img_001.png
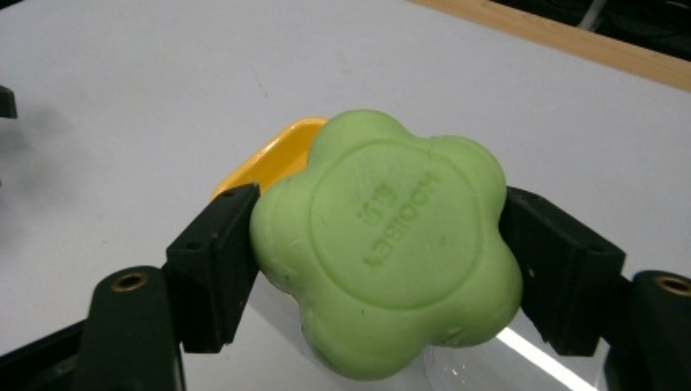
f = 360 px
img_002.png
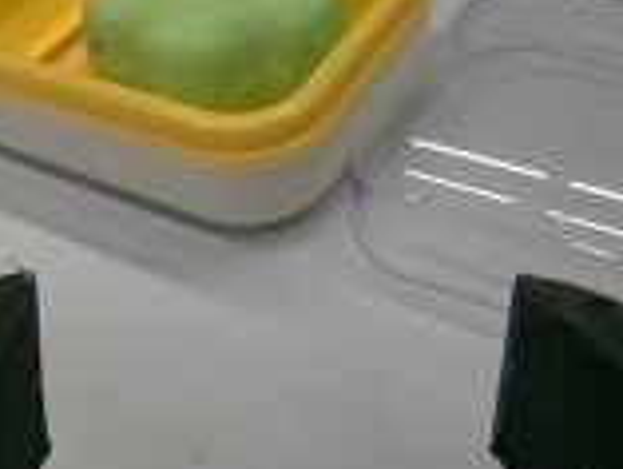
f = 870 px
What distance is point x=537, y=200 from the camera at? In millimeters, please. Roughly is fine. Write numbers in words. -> two hundred fifteen millimetres
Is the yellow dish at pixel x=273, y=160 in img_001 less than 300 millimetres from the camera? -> yes
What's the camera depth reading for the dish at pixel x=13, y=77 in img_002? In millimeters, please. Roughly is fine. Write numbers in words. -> two hundred eight millimetres
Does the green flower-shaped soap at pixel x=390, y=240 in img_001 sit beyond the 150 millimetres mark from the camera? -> no
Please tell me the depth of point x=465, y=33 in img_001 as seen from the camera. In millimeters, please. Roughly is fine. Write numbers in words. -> three hundred eighteen millimetres
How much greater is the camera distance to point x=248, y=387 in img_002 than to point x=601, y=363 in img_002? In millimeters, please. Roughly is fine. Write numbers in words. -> ninety-seven millimetres
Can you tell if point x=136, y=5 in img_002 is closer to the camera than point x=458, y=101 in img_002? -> yes
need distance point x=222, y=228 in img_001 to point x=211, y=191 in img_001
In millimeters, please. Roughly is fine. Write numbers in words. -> one hundred seventy-four millimetres
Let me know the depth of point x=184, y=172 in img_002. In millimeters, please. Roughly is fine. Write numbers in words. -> one hundred ninety-seven millimetres
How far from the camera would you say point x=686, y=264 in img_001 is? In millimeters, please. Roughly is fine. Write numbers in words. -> one hundred ninety-two millimetres
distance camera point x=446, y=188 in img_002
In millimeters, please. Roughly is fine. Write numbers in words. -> two hundred twenty millimetres
